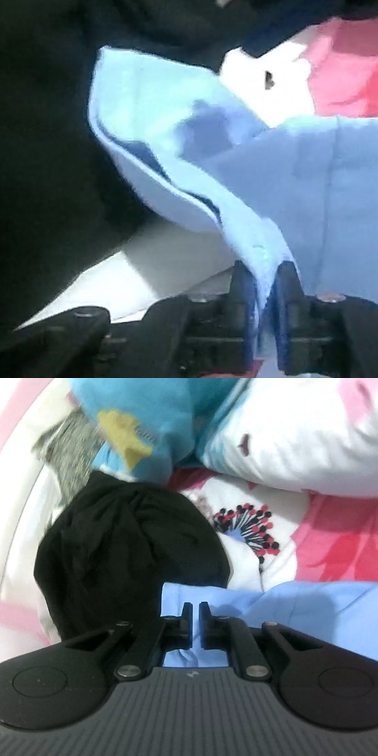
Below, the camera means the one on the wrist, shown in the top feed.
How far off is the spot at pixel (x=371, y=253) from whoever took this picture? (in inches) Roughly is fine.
about 10in

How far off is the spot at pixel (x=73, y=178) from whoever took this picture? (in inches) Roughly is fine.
about 9in

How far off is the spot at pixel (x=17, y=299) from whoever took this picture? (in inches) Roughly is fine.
about 9in

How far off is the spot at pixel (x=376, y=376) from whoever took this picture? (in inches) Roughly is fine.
about 3in

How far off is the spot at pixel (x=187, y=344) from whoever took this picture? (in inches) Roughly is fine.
about 4in

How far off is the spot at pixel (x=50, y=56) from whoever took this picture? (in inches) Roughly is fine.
about 9in

